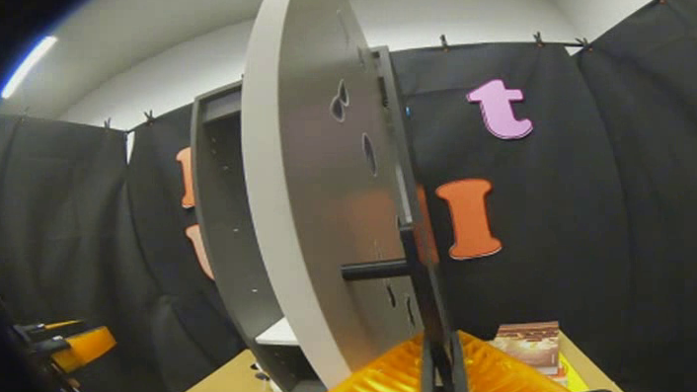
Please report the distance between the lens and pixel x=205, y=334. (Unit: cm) 111.0 centimetres
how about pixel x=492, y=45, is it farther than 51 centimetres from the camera Yes
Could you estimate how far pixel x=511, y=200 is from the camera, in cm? 100.0 centimetres
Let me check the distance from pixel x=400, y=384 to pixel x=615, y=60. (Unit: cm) 144.8 centimetres
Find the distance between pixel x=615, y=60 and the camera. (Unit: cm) 81.5 centimetres
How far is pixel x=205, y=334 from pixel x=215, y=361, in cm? 14.6 centimetres
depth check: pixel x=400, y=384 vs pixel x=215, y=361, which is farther Pixel x=215, y=361
